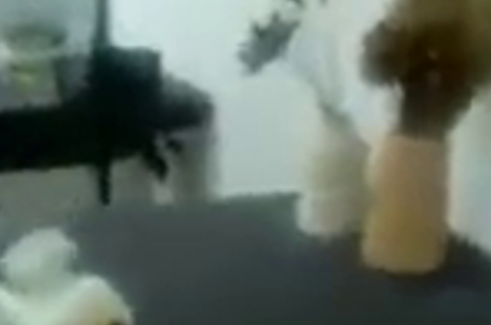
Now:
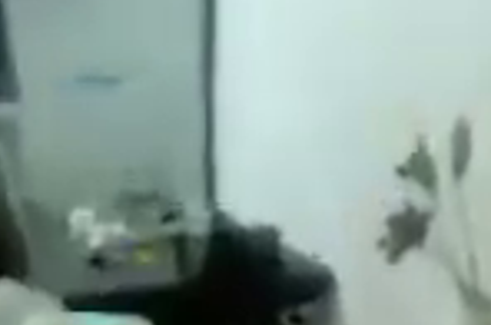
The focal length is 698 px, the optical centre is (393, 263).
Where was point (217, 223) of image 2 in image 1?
[99, 46]
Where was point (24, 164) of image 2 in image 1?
out of view
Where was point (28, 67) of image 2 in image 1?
out of view
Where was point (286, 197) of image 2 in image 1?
[170, 22]
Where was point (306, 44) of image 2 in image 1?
out of view
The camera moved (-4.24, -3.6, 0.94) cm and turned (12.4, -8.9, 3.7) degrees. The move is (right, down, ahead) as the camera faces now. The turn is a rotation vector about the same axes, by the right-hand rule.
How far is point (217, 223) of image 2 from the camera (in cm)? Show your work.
In image 1: (99, 46)
Lens distortion: too large to triangulate
Depth by eye ≈ 142.2 cm
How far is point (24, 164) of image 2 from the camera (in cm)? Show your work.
In image 1: out of view, so can't triangulate
Depth by eye ≈ 225.6 cm
